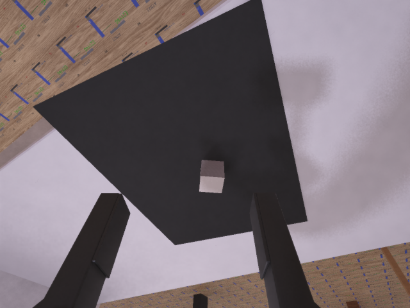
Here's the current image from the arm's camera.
Could you tell me how far apart point column 235, row 127 and point column 291, row 162 really are? Answer in millimetres. Roughly is fine. Digits only. 93
I'd like to know the distance between the cube at column 211, row 176 and point column 129, row 32. Answer in millimetres. Roughly is fine. Digits only. 772
Quick check: how far is point column 224, row 73 from point column 129, row 226? Answer in millimetres. Roughly is fine. Digits only. 324
How far do you reckon point column 389, row 79 is from point column 192, row 26? Answer in millimetres. Roughly is fine. Digits only. 194
Who's closer to the camera, point column 224, row 73 or the cube at column 211, row 176? point column 224, row 73
depth of point column 291, row 162
Answer in millimetres. Roughly is fine. Digits only. 278
How far does the camera sit from point column 129, row 32? Answer in millimetres. Roughly is fine. Digits only. 793
